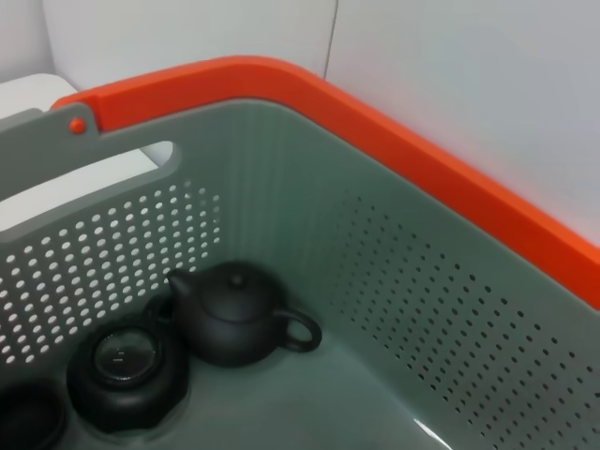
Okay, how far behind the surface at <250, 83> does the surface at <203, 251> sit in inches? -> about 3.2in
need distance the surface at <25, 266> to the surface at <342, 192>
In inches, please. -> about 7.3in
The surface at <25, 266> closer than 9in to the lens? Write 1 for yes and 0 for no. -> 0
Tell me the distance between the surface at <542, 433> and the surface at <282, 52>. In inches, please. -> about 10.8in
From the surface at <250, 83>, how far is the surface at <203, 251> in inches? -> about 5.4in
distance camera the surface at <116, 390>
In inches, please. -> about 13.5in
Give me the range from the camera to the surface at <282, 52>. In inches, please. -> about 14.4in
